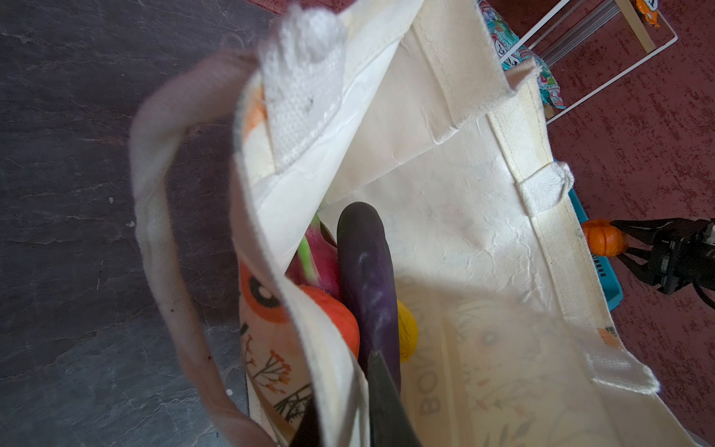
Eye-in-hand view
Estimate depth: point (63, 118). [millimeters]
Approximately 251 mm.
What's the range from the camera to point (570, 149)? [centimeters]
69.3 cm, roughly.
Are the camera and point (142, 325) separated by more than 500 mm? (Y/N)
N
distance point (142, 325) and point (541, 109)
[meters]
~0.363 m
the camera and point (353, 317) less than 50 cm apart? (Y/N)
Y
